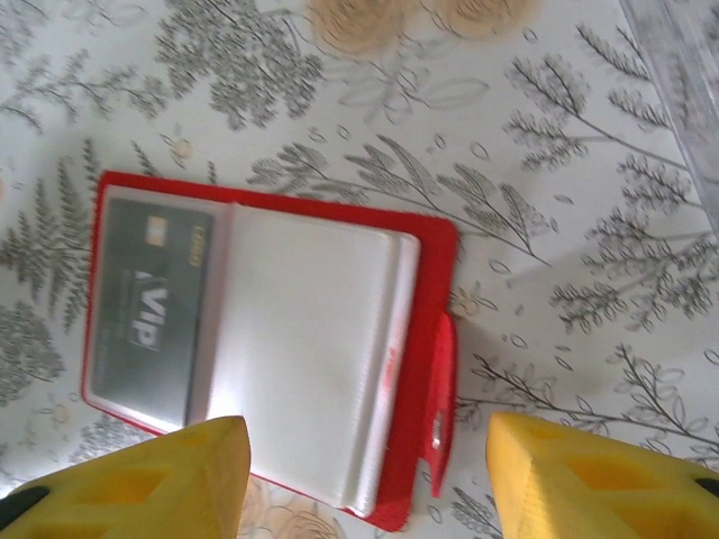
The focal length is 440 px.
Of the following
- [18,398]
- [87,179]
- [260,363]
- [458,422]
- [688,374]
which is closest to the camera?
[688,374]

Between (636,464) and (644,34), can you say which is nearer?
(636,464)

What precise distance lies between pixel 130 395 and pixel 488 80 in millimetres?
182

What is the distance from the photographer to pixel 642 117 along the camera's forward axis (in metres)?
0.122

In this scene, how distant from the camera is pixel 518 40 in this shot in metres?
0.133

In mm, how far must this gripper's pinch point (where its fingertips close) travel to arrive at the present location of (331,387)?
60

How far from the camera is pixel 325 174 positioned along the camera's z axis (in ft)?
0.516

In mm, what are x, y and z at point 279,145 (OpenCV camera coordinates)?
(-31, -46, 164)

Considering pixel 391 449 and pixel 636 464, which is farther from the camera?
pixel 391 449

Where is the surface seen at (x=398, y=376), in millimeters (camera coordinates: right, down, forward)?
(12, 36, 145)

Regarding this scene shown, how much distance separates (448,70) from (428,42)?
1.2cm

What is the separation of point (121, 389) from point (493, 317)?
0.154m

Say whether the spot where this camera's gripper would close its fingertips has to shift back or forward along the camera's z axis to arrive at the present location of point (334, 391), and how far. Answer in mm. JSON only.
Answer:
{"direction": "forward", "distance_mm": 58}

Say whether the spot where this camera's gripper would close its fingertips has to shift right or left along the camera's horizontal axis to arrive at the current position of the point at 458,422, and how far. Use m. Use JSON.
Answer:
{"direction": "right", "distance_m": 0.030}

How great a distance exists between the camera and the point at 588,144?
127 mm

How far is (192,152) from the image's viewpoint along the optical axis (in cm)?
17.8

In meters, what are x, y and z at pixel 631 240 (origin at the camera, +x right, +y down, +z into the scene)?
(0.076, -0.008, 0.123)

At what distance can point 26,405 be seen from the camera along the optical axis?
0.220m

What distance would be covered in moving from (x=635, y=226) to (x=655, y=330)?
0.030 m

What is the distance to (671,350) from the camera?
12.0cm

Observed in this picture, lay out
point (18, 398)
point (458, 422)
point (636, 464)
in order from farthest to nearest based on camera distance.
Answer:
point (18, 398) > point (458, 422) > point (636, 464)

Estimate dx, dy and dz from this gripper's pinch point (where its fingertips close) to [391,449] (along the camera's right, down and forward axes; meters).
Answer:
(0.008, 0.025, 0.054)

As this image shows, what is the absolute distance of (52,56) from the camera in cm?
20.7

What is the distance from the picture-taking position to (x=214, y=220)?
0.553 ft

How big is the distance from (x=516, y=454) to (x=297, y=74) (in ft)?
0.468

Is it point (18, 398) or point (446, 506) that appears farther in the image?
point (18, 398)

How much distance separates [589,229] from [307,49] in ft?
0.375
